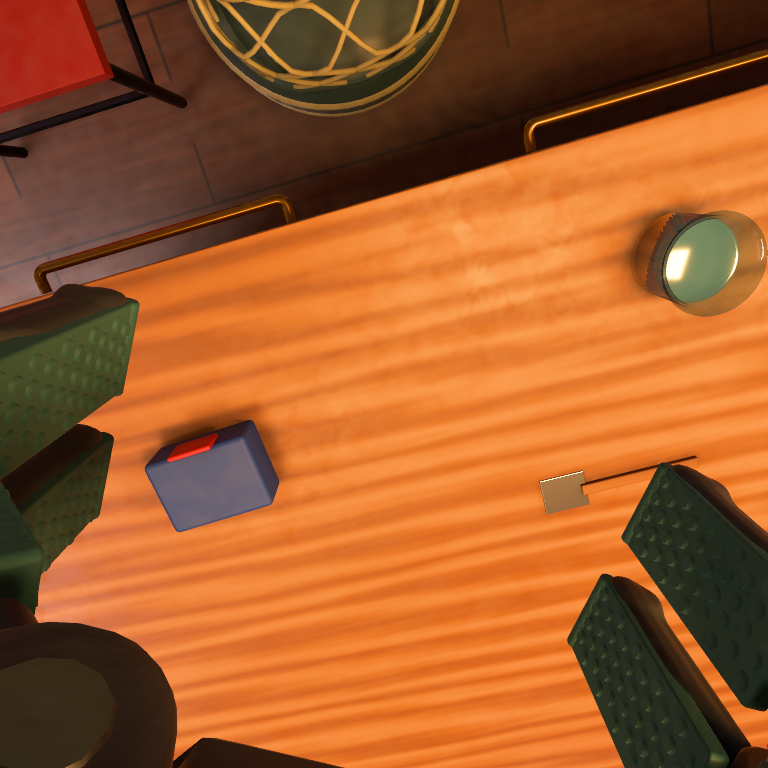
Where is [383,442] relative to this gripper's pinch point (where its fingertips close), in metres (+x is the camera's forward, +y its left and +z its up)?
(0.559, -0.001, -0.047)

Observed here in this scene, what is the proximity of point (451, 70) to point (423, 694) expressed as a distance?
125.9cm

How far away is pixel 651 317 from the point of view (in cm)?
64.0

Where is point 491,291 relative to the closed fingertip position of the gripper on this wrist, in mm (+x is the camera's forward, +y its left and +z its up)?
(503, -118, 123)

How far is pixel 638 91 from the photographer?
2.259ft

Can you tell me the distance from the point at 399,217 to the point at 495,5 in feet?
3.193

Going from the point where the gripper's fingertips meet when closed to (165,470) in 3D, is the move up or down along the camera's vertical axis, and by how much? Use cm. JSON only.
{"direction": "down", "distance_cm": 7.2}

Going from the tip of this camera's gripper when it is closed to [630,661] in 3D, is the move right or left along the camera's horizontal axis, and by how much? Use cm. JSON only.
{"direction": "right", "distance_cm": 5.1}

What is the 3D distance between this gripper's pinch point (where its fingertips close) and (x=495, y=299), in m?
0.533

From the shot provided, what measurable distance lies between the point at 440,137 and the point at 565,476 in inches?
37.94

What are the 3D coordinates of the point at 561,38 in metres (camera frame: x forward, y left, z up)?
(1.302, -0.398, 0.775)

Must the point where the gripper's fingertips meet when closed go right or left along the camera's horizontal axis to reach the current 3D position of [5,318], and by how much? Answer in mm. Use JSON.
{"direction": "left", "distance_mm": 54}

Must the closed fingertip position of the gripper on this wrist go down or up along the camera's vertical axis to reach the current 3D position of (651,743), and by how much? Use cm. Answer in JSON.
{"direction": "down", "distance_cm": 4.2}

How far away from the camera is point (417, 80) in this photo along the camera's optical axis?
1.326 m

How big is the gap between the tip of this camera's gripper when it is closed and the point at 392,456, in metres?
0.568

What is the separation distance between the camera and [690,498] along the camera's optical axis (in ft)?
0.369

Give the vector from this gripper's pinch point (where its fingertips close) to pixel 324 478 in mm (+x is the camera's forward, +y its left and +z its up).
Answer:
(573, 70, -91)

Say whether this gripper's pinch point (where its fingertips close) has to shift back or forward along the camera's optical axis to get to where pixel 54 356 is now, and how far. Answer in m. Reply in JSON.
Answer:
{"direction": "back", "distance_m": 0.040}

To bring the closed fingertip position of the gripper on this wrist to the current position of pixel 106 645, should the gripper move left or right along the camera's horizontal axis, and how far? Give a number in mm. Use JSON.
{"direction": "left", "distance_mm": 17}

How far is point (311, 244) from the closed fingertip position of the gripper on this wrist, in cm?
51.9
